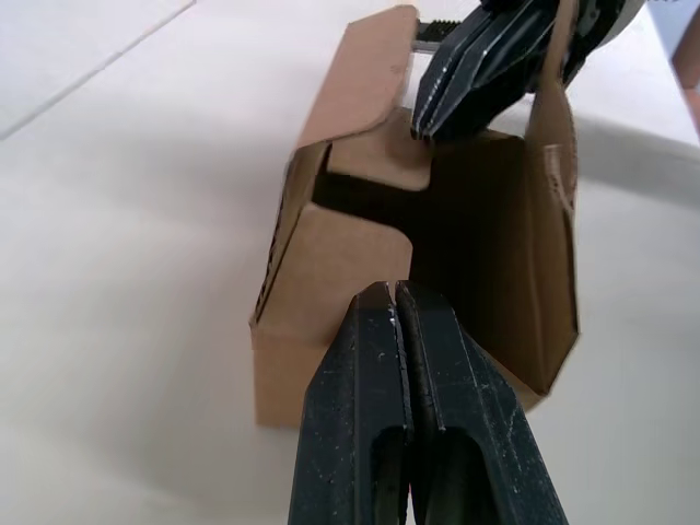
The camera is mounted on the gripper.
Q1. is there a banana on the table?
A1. no, there's no banana in view.

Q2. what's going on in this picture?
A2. an open brown cardboard box sits on a white surface with black gripper fingers in front of it and another dark gripper near its top flaps.

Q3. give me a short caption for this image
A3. robot grippers at an open cardboard box

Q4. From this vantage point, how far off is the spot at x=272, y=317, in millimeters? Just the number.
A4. 94

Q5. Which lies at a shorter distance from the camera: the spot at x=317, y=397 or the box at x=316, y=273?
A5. spot at x=317, y=397

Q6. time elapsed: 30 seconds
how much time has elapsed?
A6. 30 seconds have elapsed.

